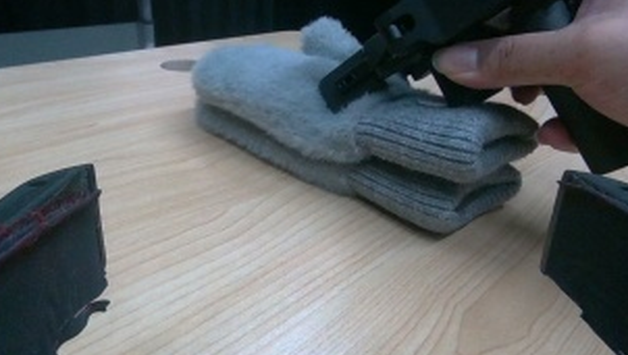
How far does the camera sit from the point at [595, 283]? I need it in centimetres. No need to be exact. 8
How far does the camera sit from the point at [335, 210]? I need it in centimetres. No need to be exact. 25
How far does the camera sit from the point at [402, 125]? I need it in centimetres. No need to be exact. 23
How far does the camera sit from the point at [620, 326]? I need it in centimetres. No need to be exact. 8
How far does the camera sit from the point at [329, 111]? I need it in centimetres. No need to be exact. 25
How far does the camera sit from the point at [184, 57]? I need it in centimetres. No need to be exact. 51
